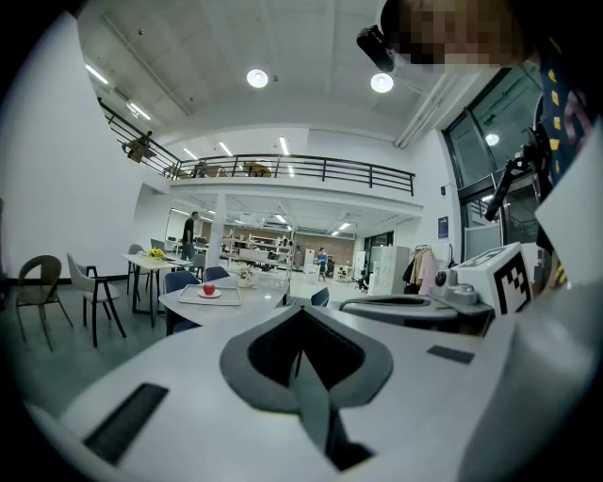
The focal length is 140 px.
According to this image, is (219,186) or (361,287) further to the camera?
(361,287)

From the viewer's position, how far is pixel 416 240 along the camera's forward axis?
314.9 cm

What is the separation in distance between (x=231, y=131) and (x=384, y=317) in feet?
18.749

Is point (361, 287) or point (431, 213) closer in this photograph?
point (431, 213)

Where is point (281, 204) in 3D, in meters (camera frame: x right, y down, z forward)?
(-0.653, -1.106, 4.589)

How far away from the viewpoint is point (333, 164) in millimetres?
3575

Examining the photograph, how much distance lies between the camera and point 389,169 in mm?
3414

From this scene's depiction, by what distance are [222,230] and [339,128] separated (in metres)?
4.537

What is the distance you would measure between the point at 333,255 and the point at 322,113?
18.141 ft

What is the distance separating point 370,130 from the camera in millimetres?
3432

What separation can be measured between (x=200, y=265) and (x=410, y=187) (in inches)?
210.92

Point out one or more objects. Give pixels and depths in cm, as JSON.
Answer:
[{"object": "apple", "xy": [207, 290], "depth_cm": 79.4}]

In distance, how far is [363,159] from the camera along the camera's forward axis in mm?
3602

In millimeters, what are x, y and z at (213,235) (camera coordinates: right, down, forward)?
(-2317, -61, 3414)

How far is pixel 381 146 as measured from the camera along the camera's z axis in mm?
3624

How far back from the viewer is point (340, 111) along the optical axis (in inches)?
124.11

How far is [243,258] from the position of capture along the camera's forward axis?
3.368 meters

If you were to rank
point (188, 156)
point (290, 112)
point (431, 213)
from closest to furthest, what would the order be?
point (431, 213) < point (290, 112) < point (188, 156)
